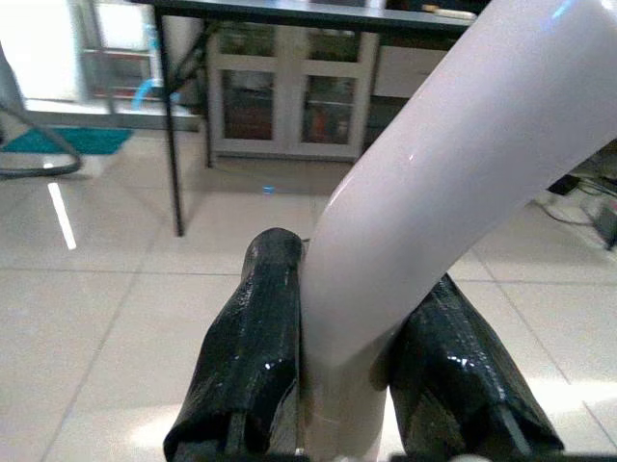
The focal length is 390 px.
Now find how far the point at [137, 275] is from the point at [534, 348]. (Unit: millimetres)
Roughly 997mm.
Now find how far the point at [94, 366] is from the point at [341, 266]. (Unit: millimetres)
Roughly 907mm.
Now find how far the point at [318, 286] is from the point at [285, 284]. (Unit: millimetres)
Roughly 7mm.
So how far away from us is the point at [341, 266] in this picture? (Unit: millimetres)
Roughly 62mm.
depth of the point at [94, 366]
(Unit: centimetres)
Roughly 80.0cm.
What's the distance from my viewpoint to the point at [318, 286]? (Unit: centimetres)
Roughly 6.5cm.
